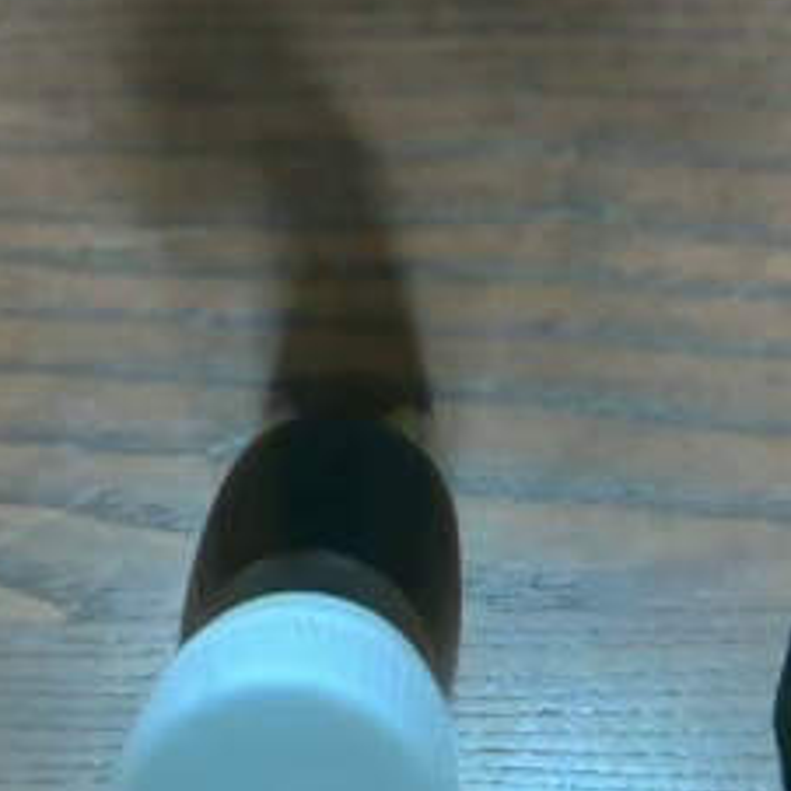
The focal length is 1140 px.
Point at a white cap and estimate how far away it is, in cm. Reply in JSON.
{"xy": [292, 757], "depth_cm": 9.2}
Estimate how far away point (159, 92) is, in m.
0.203
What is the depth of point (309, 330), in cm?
20.3
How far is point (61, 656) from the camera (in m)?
0.207
